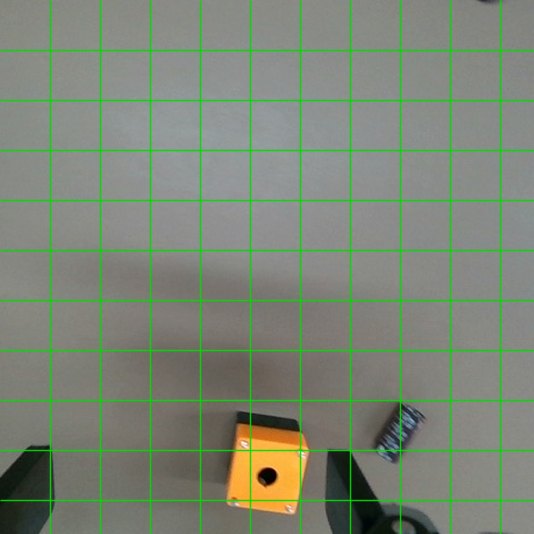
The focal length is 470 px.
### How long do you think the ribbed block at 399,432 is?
2.5in

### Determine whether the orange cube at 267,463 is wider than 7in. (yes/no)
No

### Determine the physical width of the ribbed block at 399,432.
1.2in

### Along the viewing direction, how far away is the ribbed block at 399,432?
20.1in

